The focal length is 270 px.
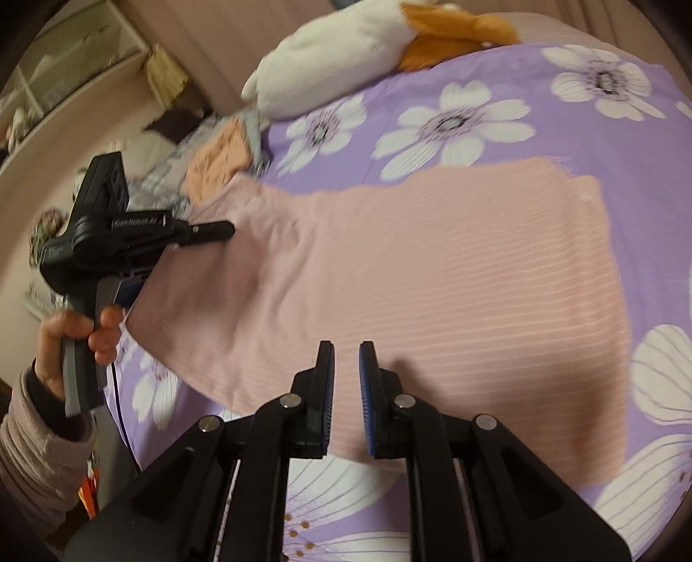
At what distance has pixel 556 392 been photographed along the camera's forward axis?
3.64 inches

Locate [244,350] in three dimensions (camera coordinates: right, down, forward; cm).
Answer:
(-8.7, 5.7, 20.7)

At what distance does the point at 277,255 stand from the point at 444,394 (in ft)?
0.640

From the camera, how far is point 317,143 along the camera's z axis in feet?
1.679

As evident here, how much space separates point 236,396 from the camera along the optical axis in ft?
0.602

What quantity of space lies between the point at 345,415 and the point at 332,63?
56.6cm

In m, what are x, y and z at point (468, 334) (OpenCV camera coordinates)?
(0.071, 0.030, 0.142)

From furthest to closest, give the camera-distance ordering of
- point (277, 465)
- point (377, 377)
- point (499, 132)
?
point (499, 132) > point (377, 377) > point (277, 465)

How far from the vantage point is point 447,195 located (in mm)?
221

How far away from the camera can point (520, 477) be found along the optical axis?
0.045 m

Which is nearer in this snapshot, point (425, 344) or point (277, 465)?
point (277, 465)

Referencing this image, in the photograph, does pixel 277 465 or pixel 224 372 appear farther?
pixel 224 372

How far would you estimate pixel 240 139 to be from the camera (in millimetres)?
568

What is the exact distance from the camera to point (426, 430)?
2.47 inches

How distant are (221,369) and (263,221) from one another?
15.2cm

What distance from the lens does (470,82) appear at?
31.9 cm

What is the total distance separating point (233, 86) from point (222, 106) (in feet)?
0.568
